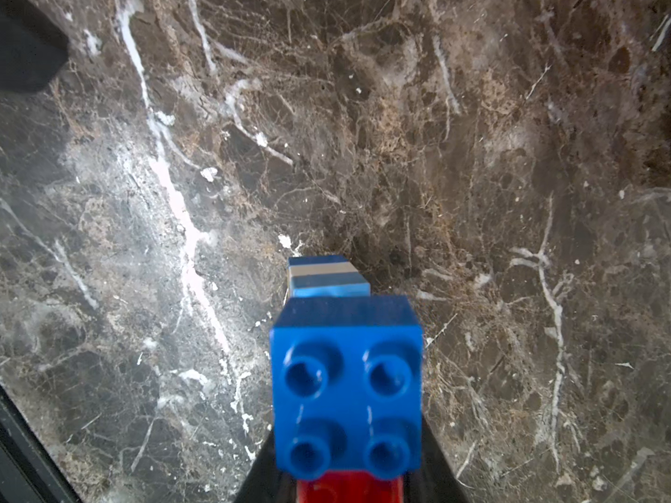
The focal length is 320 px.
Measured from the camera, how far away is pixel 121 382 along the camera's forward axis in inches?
9.21

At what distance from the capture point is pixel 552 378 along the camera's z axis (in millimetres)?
253

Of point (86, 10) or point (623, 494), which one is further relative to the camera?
point (623, 494)

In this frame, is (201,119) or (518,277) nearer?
(201,119)

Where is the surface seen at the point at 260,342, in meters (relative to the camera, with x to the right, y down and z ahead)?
(-0.054, 0.062, 0.233)

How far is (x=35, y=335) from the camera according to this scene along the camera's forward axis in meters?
0.224

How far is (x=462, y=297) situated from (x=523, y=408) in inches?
4.36

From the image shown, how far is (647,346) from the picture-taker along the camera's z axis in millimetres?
253

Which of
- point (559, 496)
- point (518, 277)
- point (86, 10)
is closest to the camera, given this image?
point (86, 10)

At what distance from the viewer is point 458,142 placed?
214 mm

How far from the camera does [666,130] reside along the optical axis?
8.66 inches

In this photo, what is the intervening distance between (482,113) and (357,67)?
0.090 m

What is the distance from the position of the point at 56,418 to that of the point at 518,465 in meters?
0.367

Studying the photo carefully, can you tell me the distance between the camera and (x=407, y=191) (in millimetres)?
219

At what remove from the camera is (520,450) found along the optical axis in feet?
0.868

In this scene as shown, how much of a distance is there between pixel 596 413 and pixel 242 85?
370 millimetres

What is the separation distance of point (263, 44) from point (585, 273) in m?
0.279

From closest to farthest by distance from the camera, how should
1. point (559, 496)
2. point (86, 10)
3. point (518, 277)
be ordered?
point (86, 10) < point (518, 277) < point (559, 496)

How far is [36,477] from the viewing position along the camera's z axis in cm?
24.4

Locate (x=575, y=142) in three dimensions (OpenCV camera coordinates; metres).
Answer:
(0.173, -0.073, 0.218)

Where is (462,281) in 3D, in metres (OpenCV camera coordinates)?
(0.096, 0.021, 0.233)

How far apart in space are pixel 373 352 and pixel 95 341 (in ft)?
0.793

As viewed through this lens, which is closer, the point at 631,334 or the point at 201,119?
the point at 201,119
